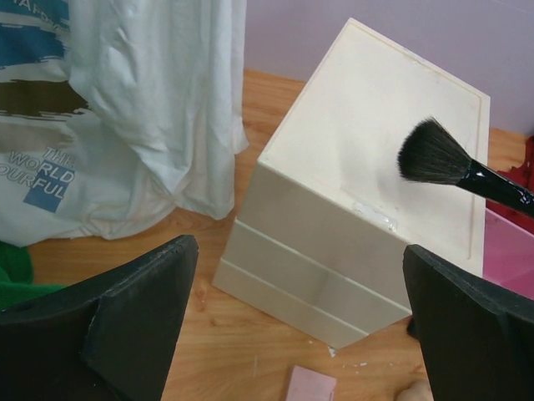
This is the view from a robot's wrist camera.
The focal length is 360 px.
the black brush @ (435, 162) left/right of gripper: right
